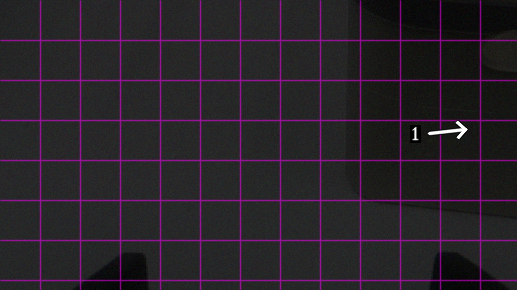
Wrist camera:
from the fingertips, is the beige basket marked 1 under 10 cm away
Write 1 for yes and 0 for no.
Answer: 0
